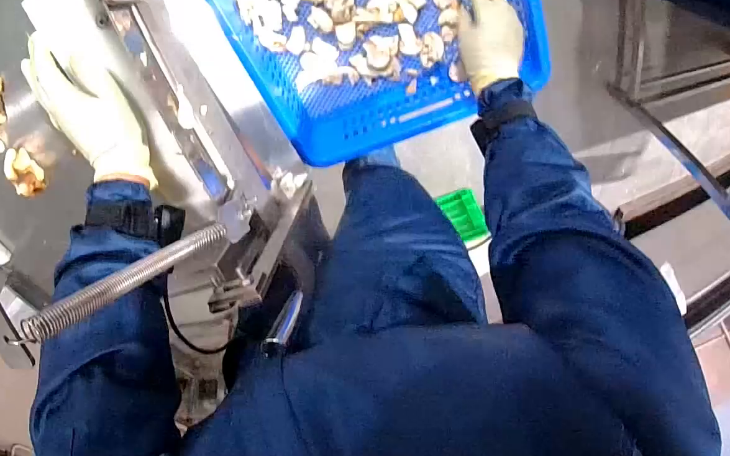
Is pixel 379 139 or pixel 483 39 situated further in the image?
pixel 379 139

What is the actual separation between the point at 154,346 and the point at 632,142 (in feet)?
5.493

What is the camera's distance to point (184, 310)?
59.20 inches

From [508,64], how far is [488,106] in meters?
0.070

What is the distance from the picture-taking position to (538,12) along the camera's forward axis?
418mm

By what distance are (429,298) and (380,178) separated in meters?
0.300

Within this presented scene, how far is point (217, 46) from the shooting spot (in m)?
0.348

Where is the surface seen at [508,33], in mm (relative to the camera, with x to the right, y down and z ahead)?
(189, -239, 417)

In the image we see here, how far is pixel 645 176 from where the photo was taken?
1535 mm

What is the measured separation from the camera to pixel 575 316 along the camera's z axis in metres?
0.201

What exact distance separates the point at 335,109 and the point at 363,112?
0.155 ft

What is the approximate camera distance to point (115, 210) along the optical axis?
0.272 meters

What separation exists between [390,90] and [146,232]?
1.415ft

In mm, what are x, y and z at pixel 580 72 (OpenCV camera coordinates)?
(783, -514, 1121)

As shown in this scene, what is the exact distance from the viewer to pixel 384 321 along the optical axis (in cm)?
35.9

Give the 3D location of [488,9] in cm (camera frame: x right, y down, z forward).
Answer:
(16.0, -26.3, 40.1)

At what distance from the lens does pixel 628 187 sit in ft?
5.139

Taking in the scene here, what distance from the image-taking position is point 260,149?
1.411ft

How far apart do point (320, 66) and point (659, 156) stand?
1757 millimetres

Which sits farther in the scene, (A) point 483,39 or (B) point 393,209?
(B) point 393,209
